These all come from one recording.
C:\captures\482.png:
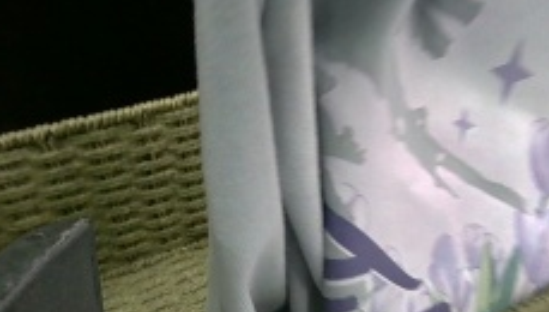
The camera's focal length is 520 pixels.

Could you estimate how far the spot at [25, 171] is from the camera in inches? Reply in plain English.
Seen from the camera, the spot at [25, 171] lies at a depth of 12.1 inches.
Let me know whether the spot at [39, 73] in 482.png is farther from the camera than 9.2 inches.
yep
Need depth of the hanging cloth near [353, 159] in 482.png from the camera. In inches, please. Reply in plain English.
By my estimate, the hanging cloth near [353, 159] in 482.png is 5.2 inches from the camera.
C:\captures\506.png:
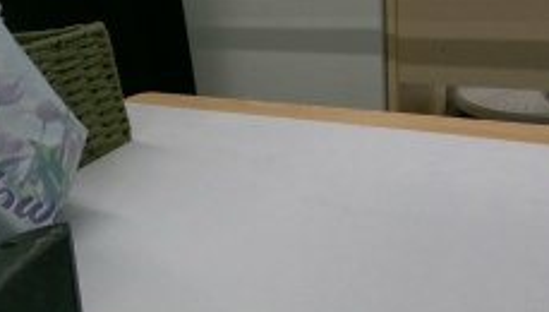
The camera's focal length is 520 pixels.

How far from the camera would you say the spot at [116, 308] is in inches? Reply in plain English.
In camera coordinates, the spot at [116, 308] has a depth of 11.7 inches.
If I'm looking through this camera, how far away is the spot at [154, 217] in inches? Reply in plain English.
The spot at [154, 217] is at a depth of 15.5 inches.
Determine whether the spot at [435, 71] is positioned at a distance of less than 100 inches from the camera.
yep
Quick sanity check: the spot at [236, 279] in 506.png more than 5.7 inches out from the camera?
yep
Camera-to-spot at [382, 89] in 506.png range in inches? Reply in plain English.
From the lens, the spot at [382, 89] in 506.png is about 64.9 inches away.
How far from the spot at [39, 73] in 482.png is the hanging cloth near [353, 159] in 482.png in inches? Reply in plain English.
The segment joining the hanging cloth near [353, 159] in 482.png and the spot at [39, 73] in 482.png has a length of 19.2 inches.
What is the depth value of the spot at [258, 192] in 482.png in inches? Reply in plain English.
Looking through the camera, the spot at [258, 192] in 482.png is about 4.7 inches away.
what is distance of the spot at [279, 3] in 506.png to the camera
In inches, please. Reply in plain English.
The image puts the spot at [279, 3] in 506.png at a depth of 67.4 inches.
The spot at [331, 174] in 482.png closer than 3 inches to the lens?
nope
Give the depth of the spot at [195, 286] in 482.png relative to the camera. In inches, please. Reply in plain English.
The z-distance from the camera to the spot at [195, 286] in 482.png is 13.3 inches.
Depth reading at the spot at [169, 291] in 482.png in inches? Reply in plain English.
The spot at [169, 291] in 482.png sits 13.3 inches from the camera.
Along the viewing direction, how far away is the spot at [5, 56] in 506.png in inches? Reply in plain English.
The camera's distance to the spot at [5, 56] in 506.png comes out to 14.5 inches.
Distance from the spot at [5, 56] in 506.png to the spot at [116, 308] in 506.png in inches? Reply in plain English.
The direct distance between the spot at [116, 308] in 506.png and the spot at [5, 56] in 506.png works out to 7.7 inches.
